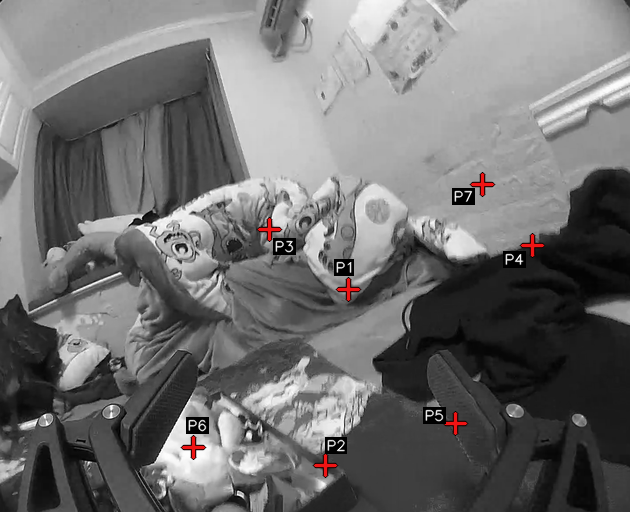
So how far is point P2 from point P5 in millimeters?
132 mm
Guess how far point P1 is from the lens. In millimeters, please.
795 mm
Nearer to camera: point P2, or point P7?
point P2
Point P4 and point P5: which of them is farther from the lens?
point P4
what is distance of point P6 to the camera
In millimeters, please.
169 mm
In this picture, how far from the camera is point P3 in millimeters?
1108 mm
